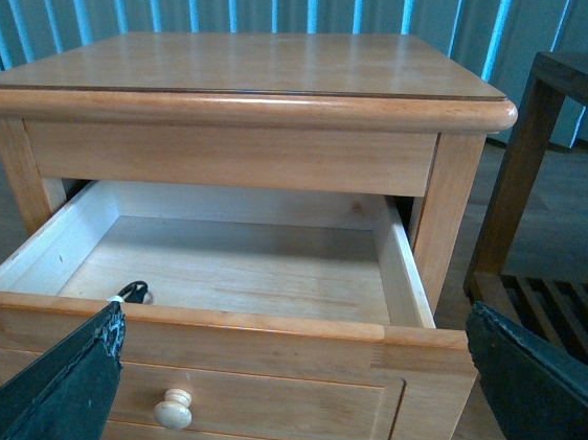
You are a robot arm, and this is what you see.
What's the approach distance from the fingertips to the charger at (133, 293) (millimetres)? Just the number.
229
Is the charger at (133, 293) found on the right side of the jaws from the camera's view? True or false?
False
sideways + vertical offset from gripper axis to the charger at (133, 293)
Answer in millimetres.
left: 123 and down: 189
